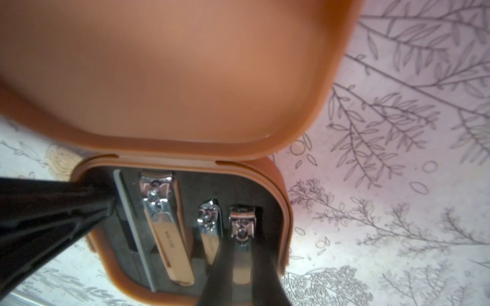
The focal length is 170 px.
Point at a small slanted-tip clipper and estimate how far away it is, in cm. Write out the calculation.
Location: (211, 227)
Edge pixels: (200, 232), (222, 230)
Size in the image = sqrt((222 - 200)^2 + (232 - 230)^2) = 22 px
Physical size ≈ 1.2 cm
Distance = focal length * physical size / size in the image = 170 * 1.2 / 22 = 9.3 cm
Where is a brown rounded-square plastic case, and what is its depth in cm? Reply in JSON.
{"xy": [285, 211], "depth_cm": 8.1}
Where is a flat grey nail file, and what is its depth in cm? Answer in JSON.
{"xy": [129, 220], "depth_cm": 9.1}
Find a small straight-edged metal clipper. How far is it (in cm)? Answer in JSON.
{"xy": [241, 225], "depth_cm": 8.6}
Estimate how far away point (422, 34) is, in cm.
6.2
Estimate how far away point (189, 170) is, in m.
0.074
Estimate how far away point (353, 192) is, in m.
0.091
